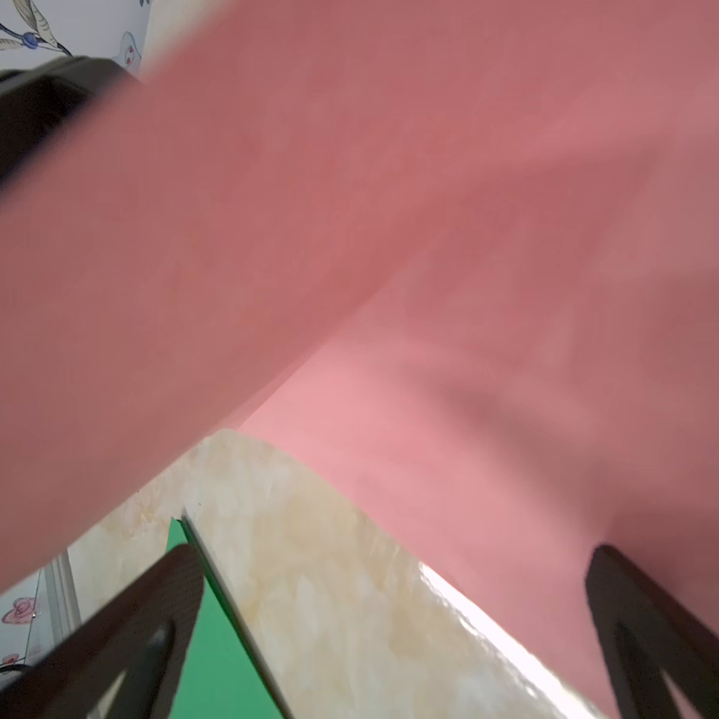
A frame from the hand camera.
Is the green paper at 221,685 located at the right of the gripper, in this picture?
no

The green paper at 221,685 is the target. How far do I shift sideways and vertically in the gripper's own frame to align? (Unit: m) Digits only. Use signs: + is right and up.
(-0.087, -0.143)

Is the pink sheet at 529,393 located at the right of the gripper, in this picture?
yes

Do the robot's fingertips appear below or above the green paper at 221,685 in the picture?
above

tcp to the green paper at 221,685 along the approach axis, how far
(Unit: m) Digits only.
0.045

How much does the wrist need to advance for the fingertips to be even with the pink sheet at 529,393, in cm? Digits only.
3.0

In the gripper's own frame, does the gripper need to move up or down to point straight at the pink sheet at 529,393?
up

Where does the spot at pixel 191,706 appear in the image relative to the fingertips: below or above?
below

